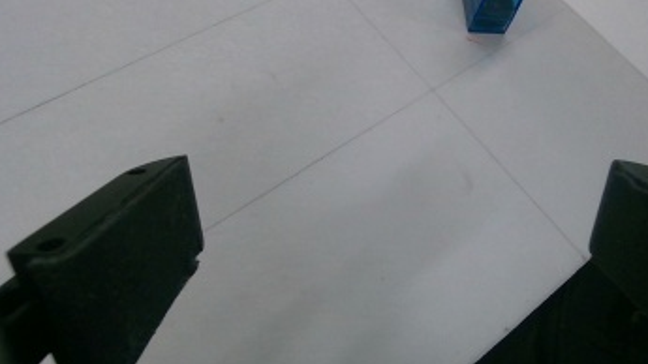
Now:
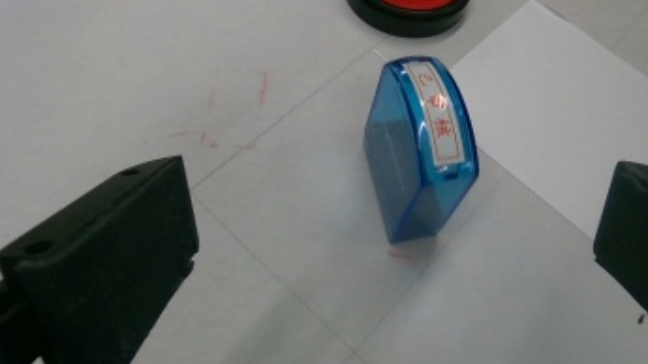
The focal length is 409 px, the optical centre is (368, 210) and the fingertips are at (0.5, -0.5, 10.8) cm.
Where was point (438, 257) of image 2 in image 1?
[504, 48]
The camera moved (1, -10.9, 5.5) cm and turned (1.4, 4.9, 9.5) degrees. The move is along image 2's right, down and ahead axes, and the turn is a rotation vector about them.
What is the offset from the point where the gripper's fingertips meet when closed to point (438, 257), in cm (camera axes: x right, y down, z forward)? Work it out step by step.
In image 1: (504, 48)
Lens distortion: small
With the camera's turn undone = (504, 48) rotated by (-1.4, -4.9, -9.5) degrees = (439, 46)
Parallax in y = 46 - 257 = -211 px
Pixels from centre = 46 - 210 = -164 px
Depth = (focal length · move down - pixels from centre · move ahead) / parallax = (409 · (-10.9) - (-164) · 5.5) / (-211) = (-4458.1 - (-902)) / (-211) = -3556.1 / (-211) = 16.9 cm
Right of the camera = (x - centre x) · depth / focal length = (438 - 368) · 16.9 / 409 = 2.9 cm
Down from the camera = (y - centre y) · depth / focal length = (257 - 210) · 16.9 / 409 = 1.9 cm
Offset = (right, down, depth) - fingertips = (2.9, 1.9, 16.9) - (0.5, -0.5, 10.8) = (2.4, 2.4, 6.1) cm
If I closed now, would that point be between the fingertips? no
